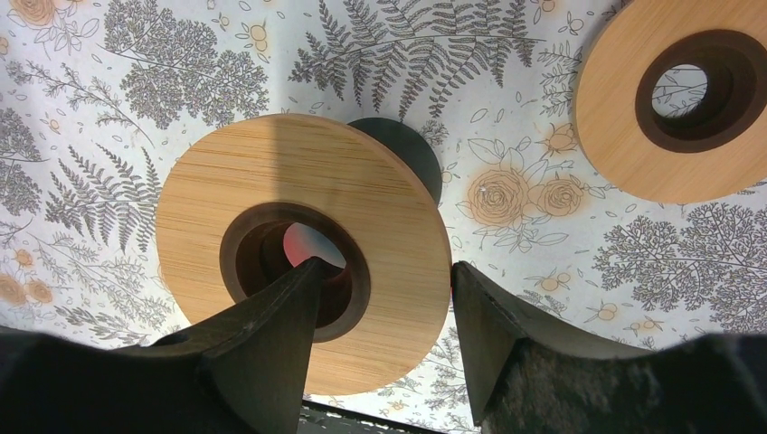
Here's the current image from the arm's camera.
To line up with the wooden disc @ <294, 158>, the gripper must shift left.
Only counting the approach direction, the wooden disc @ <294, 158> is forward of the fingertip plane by 19 mm.
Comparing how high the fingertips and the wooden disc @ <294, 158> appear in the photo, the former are lower.
